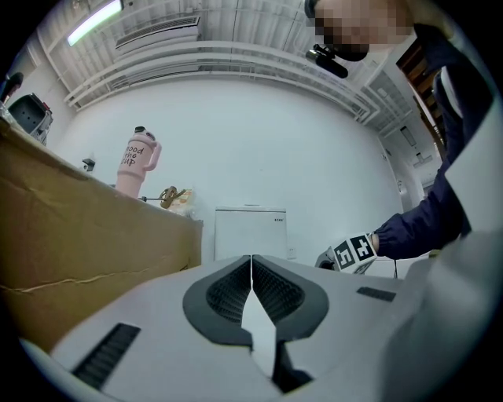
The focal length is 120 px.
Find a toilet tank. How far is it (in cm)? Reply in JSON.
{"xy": [252, 232], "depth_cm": 54.7}
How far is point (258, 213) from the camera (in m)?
0.571
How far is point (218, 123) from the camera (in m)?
0.937
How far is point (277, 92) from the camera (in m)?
1.247
